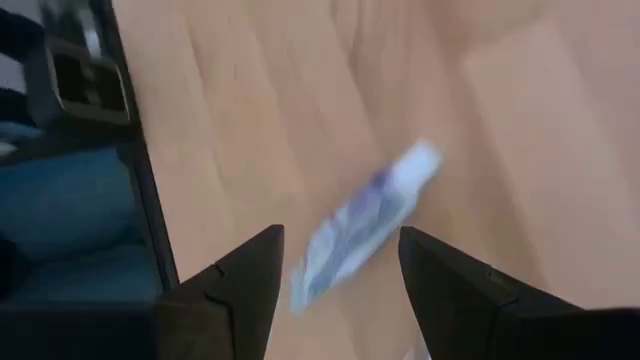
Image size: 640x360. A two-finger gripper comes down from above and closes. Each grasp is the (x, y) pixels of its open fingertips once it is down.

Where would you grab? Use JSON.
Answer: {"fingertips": [[309, 228], [357, 284]]}

